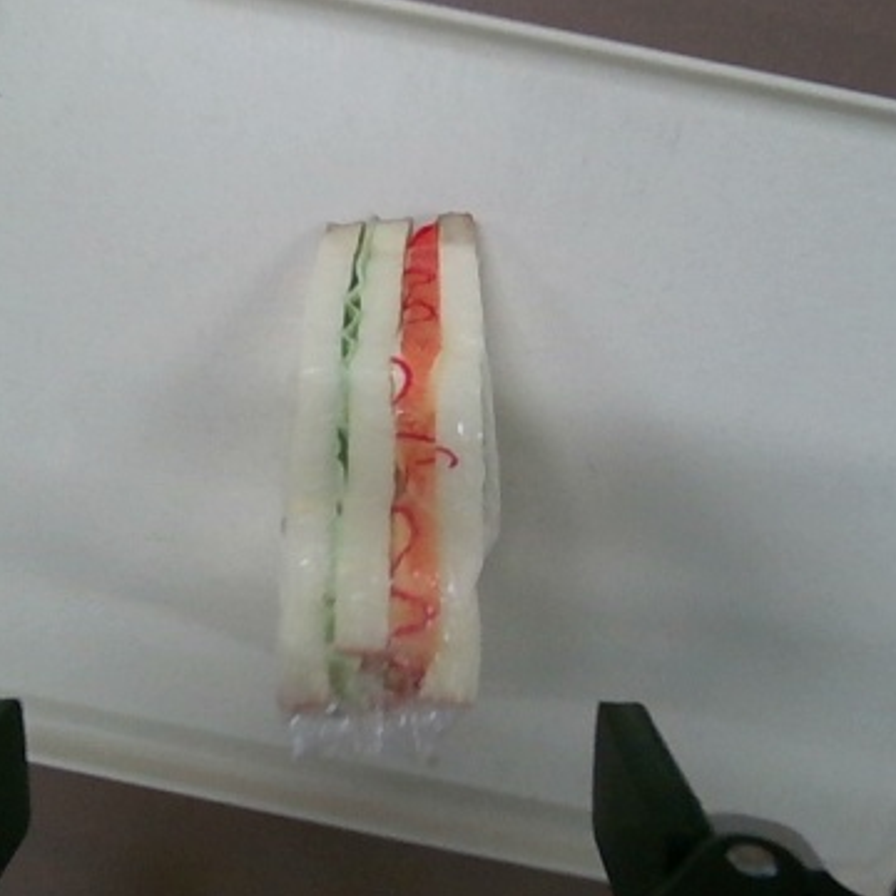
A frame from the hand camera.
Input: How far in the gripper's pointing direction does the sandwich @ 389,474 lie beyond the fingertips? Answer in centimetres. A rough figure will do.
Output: 8 centimetres or so.
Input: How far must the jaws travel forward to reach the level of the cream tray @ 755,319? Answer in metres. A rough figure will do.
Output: Roughly 0.14 metres ahead of the tips.
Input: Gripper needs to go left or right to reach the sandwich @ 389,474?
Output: Going by the photo, right.
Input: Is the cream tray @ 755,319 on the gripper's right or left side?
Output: right
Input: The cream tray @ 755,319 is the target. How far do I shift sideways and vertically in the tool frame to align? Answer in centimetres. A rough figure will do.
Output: Shift 12 centimetres to the right and 6 centimetres up.
